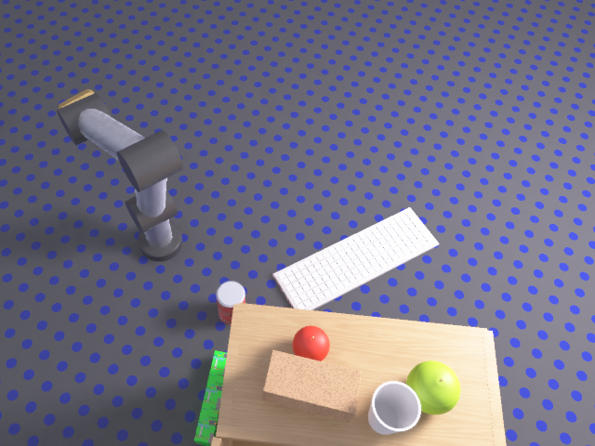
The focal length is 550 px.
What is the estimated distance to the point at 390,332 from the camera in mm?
934

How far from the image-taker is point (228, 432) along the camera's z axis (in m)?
0.829

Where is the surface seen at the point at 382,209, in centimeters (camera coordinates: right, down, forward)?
(23.5, -3.7, 153.8)

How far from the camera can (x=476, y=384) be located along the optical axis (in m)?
0.901

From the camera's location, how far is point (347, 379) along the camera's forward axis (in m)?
0.828

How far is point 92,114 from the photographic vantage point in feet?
3.715

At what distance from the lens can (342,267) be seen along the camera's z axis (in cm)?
141.7

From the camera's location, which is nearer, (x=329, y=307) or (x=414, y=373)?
(x=414, y=373)

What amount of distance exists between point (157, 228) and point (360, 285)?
1.737 feet

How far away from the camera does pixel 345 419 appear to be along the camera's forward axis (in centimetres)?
84.2

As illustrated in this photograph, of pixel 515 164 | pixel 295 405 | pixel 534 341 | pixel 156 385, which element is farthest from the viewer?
pixel 515 164

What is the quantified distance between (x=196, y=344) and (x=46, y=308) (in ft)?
1.259

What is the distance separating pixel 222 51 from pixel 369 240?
32.81 inches

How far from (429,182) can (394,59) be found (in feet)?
1.649

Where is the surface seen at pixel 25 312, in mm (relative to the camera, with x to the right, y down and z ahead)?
(-667, 220, 1302)

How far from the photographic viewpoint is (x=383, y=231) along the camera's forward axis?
4.859ft

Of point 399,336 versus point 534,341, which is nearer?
point 399,336
